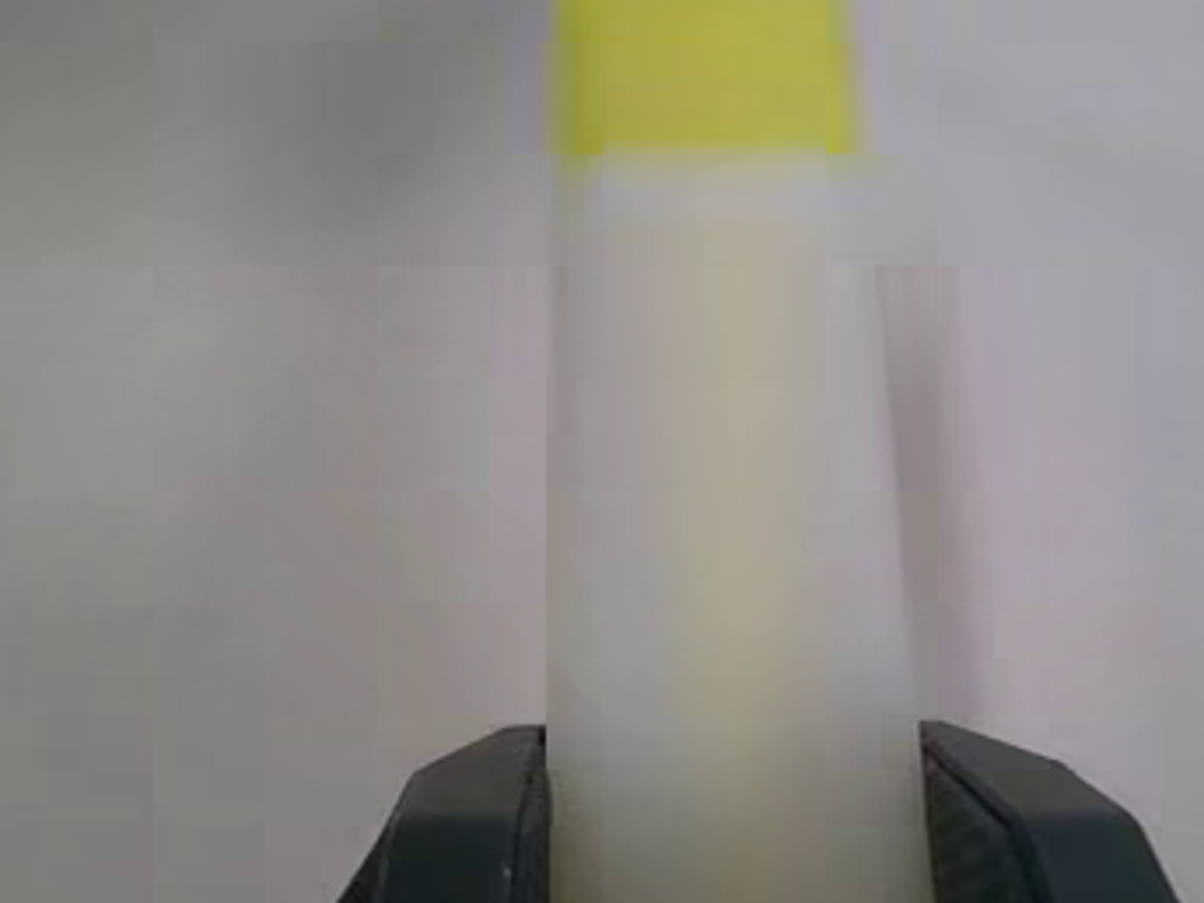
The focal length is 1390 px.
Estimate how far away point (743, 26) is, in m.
0.108
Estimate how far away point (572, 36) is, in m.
0.109
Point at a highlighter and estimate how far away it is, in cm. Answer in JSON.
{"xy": [729, 624], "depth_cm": 8.9}
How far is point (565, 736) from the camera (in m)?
0.086
